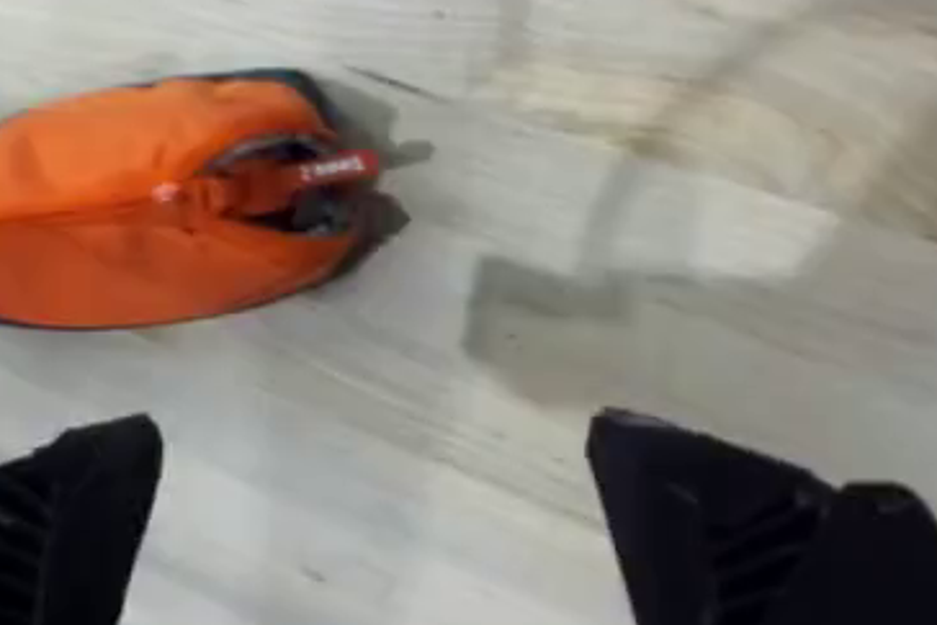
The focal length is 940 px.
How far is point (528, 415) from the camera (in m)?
0.354
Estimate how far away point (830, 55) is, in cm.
28.5
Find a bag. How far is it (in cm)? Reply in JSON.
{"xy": [91, 230], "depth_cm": 31.2}
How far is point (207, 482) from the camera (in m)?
0.426
